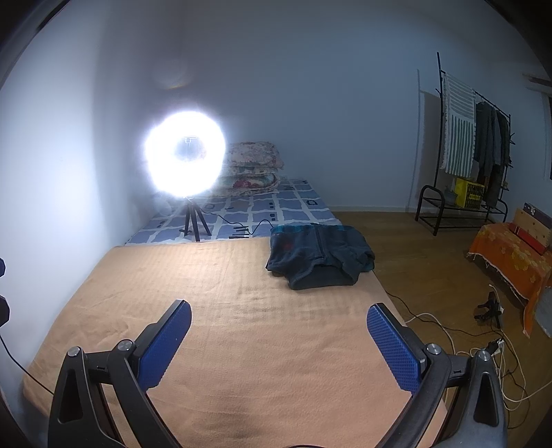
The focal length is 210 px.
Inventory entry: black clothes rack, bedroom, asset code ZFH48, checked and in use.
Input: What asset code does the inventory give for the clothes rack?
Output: ZFH48
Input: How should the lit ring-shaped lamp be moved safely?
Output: Hold its stand and mind the cable.
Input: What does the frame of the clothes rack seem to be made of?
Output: It seems to be made of dark metal tubing.
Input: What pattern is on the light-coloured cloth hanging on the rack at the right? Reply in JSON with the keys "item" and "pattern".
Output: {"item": "hanging cloth", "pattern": "stripes"}
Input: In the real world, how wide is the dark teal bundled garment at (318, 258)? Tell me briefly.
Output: Roughly 29.8 cm.
